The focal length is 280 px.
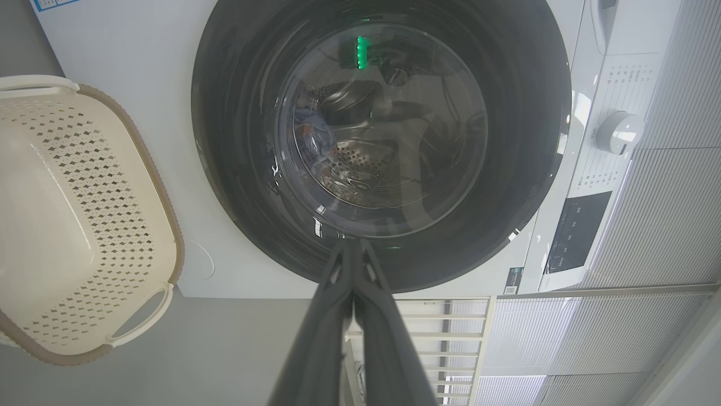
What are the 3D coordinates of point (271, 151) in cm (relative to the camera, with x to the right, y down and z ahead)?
(-13.4, -9.7, 40.1)

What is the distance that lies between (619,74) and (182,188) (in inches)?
25.95

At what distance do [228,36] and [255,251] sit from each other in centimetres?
33.9

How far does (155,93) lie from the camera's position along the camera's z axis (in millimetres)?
373

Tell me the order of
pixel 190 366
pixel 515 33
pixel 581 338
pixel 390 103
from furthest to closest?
pixel 581 338 → pixel 190 366 → pixel 390 103 → pixel 515 33

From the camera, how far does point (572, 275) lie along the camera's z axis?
51.8 cm

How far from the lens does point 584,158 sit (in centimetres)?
39.9

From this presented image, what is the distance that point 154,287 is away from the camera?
404mm

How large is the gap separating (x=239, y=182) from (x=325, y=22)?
23.9cm

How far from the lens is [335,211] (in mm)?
473

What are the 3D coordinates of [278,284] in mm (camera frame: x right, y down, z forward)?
(-168, 133, 543)

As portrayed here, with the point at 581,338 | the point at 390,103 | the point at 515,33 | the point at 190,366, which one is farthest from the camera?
the point at 581,338

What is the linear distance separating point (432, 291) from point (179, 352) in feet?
1.87

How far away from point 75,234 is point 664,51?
881mm

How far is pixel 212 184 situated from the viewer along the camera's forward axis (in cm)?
40.3

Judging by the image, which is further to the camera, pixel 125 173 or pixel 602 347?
pixel 602 347

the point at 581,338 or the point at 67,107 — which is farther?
the point at 581,338

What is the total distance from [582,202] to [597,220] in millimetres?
61

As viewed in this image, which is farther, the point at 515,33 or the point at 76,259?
the point at 76,259

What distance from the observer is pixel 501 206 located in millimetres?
390

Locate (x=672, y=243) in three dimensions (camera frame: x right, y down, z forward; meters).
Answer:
(0.762, 0.063, 0.640)

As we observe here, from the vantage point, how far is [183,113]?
0.39 meters

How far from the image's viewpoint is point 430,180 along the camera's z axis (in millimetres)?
431
